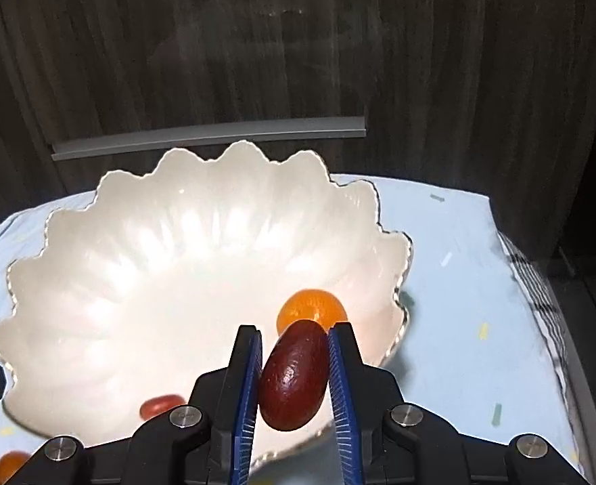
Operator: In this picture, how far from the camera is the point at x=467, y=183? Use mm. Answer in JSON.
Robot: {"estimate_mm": 685}
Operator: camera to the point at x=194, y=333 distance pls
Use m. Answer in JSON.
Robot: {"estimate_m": 0.291}
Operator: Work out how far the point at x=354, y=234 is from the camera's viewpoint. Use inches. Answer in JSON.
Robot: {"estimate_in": 11.6}
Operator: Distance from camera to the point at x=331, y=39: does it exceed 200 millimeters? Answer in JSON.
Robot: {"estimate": true}
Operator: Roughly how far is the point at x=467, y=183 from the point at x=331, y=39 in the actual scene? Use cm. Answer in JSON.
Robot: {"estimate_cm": 34.3}
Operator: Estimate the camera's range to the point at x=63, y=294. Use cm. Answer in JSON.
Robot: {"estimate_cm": 28.9}
